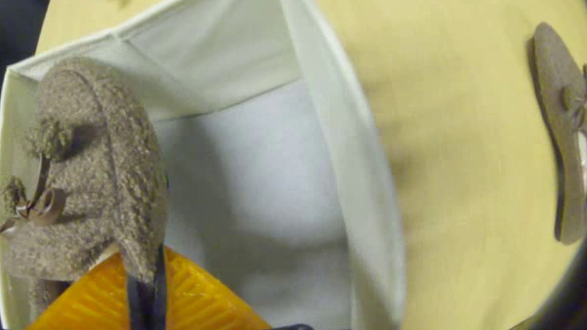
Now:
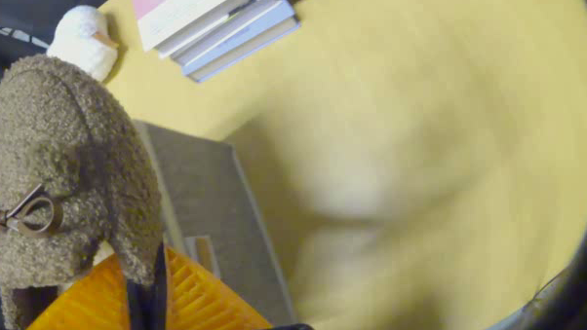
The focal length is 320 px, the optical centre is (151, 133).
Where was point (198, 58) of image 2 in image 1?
out of view
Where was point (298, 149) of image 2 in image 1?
[391, 103]
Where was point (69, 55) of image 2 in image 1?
out of view
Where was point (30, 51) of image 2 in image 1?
out of view
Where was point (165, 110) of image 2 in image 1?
hidden
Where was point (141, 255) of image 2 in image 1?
on the gripper
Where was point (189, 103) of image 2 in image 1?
hidden
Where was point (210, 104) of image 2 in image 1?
hidden
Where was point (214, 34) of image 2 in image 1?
out of view
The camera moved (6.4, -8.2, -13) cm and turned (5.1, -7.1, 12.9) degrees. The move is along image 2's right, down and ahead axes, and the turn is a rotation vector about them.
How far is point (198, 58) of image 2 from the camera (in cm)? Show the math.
Match in image 1: out of view, so can't triangulate
Depth by eye ~ 39.9 cm
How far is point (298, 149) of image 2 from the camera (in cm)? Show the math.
Match in image 1: (391, 103)
Lens distortion: too large to triangulate
Depth by eye ~ 33.0 cm
